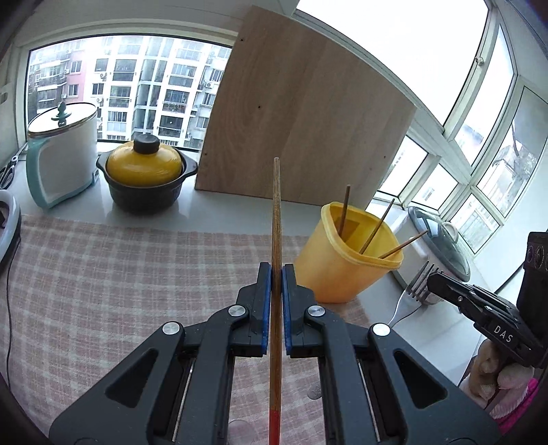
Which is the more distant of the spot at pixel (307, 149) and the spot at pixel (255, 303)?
The spot at pixel (307, 149)

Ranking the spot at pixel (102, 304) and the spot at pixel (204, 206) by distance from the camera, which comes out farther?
The spot at pixel (204, 206)

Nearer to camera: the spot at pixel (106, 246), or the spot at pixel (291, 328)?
The spot at pixel (291, 328)

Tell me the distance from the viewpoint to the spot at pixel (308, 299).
Approx. 8.7 centimetres

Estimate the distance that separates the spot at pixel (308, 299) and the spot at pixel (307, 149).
Approx. 43.8 centimetres

